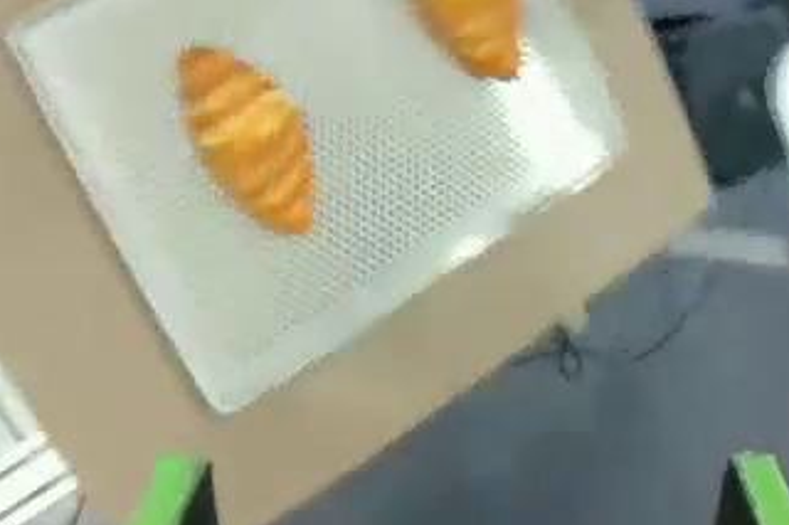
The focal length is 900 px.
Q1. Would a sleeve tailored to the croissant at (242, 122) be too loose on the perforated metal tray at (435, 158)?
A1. no

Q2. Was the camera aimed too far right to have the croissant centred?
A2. yes

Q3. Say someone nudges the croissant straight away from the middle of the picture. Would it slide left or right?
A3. left

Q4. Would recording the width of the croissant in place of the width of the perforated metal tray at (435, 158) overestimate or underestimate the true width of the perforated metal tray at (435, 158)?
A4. underestimate

